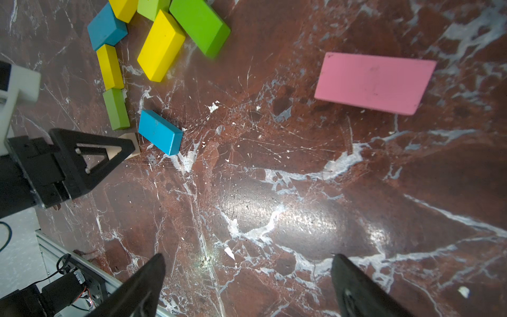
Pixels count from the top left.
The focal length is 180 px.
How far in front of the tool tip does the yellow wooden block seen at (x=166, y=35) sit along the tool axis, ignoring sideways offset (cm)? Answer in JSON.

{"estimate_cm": 15.2}

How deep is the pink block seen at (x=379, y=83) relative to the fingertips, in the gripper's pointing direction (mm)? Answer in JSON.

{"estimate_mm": 60}

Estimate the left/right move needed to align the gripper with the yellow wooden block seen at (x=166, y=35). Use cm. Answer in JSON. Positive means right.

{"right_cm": -8.5}

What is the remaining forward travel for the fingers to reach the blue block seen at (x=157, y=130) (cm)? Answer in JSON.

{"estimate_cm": 14.2}

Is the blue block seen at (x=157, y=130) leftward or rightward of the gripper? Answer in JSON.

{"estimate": "left"}

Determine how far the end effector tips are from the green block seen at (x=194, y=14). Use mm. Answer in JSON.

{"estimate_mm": 193}

